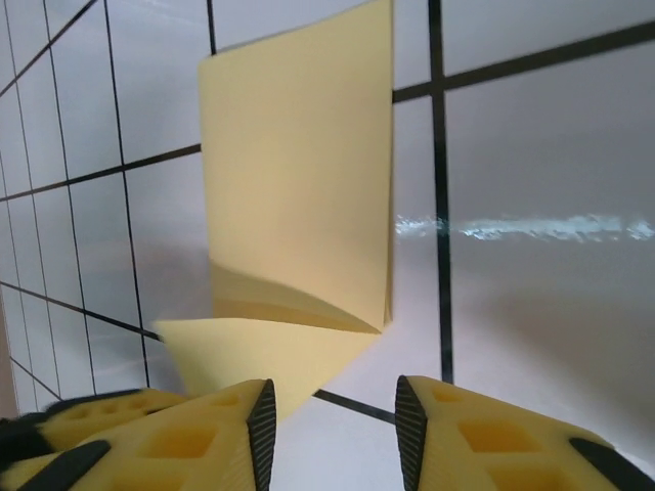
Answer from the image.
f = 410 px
### please estimate depth for the point at <378, 300>
A. 13 centimetres
B. 8 centimetres
C. 5 centimetres
A. 13 centimetres

### Estimate the camera's range to the point at <81, 33>.
A. 52 centimetres
B. 104 centimetres
C. 26 centimetres
D. 210 centimetres
C. 26 centimetres

### How far is the point at <624, 376> to the point at <438, 143>?
A. 4 centimetres
B. 7 centimetres
B. 7 centimetres

### Tell me how far into the scene the point at <624, 376> sits, measured from the camera.
A. 4 centimetres
B. 6 centimetres
C. 9 centimetres
C. 9 centimetres

### Need depth of the point at <438, 143> from the camera.
A. 20 centimetres
B. 11 centimetres
C. 69 centimetres
D. 37 centimetres
B. 11 centimetres

### What's the range from the camera to the point at <340, 34>?
A. 13 centimetres
B. 8 centimetres
A. 13 centimetres

### What is the Euclidean distance between the point at <378, 300> and the point at <81, 33>?
A. 26 centimetres
B. 15 centimetres
C. 9 centimetres
D. 45 centimetres
A. 26 centimetres

